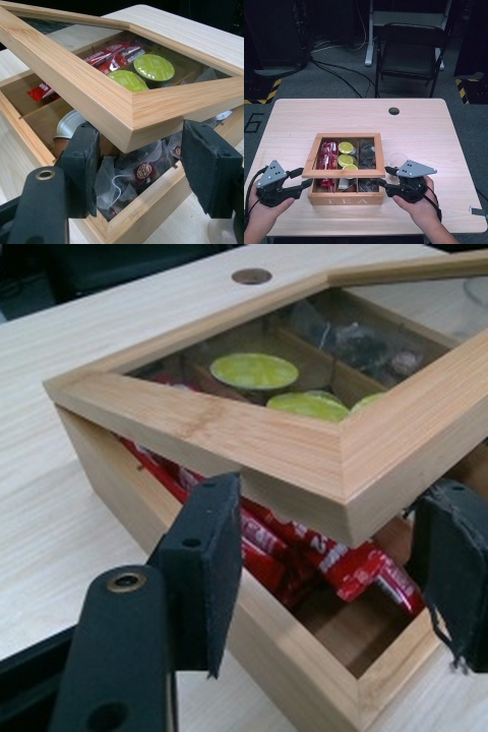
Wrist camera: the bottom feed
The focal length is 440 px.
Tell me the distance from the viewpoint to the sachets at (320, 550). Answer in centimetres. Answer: Depth: 18.1 centimetres.
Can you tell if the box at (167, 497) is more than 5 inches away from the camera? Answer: Yes
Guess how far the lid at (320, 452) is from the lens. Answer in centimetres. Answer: It's 10.4 centimetres away.
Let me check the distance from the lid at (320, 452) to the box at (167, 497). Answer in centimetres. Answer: About 11.6 centimetres apart.
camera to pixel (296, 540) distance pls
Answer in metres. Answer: Depth: 0.187 metres.
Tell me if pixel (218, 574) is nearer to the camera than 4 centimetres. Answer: No
